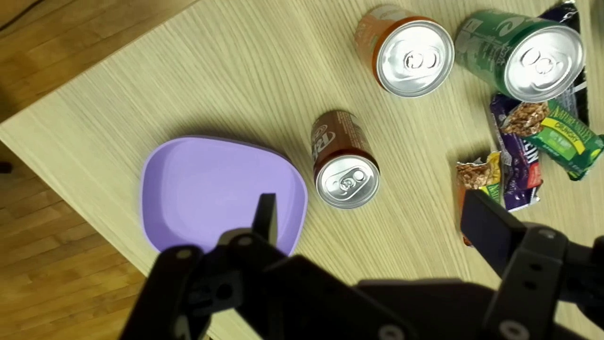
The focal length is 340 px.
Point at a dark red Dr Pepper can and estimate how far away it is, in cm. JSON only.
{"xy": [347, 160], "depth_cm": 27.6}
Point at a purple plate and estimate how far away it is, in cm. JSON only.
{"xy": [208, 189], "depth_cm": 41.0}
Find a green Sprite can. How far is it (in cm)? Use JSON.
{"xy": [519, 55], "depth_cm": 24.2}
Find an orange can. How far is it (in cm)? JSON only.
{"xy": [407, 51], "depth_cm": 24.0}
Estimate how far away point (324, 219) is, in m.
0.437
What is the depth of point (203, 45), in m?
0.332
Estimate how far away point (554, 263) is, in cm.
9.2
